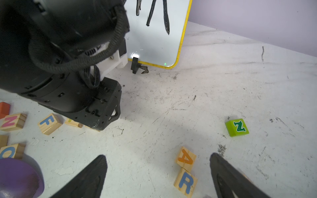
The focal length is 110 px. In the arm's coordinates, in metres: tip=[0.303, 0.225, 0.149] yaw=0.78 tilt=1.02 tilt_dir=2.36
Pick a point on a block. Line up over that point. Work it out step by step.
Block: pixel (186, 158)
Where the gripper would land: (156, 165)
Gap right in the image ≈ 0.053 m
Gap up in the image ≈ 0.011 m
Image right, in the arm's axes = (cos(yaw), sin(yaw)) = (cos(0.78), sin(0.78)) = (0.711, 0.703)
Image up, in the arm's axes = (-sin(yaw), cos(yaw)) = (-0.703, 0.711)
Move = gap right × image right + gap up × image up = 0.053 × (0.711, 0.703) + 0.011 × (-0.703, 0.711) = (0.030, 0.045) m
New position = tip + move = (0.303, 0.225) + (0.030, 0.045) = (0.333, 0.270) m
Length of the move = √(0.030² + 0.045²) = 0.054 m
Lined up before the move (within 0.02 m)? 0.054 ≥ 0.02, so no
